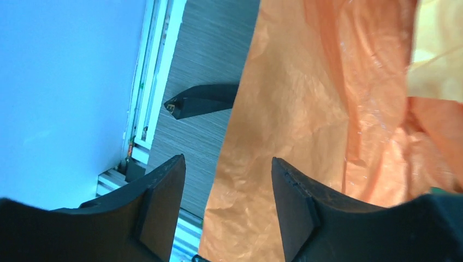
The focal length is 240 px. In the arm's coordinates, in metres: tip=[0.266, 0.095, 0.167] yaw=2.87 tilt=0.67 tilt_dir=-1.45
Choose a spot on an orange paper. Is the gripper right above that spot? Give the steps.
Orange paper: at (325, 114)
Where the gripper would land: (243, 140)
Error right in the image ≈ 0.063 m
Error up in the image ≈ 0.019 m
Image right, in the arm's axes = (cos(yaw), sin(yaw)) = (cos(2.87), sin(2.87)) = (-0.963, 0.268)
Image up, in the arm's axes = (-sin(yaw), cos(yaw)) = (-0.268, -0.963)
Move = error right × image right + error up × image up = 0.063 × (-0.963, 0.268) + 0.019 × (-0.268, -0.963) = (-0.066, -0.001) m
Target = tip + move = (0.266, 0.095) + (-0.066, -0.001) = (0.200, 0.094) m
Distance to move = √((-0.066)² + (-0.001)²) = 0.066 m
Lined up (within 0.02 m)? 0.066 ≥ 0.02, so no
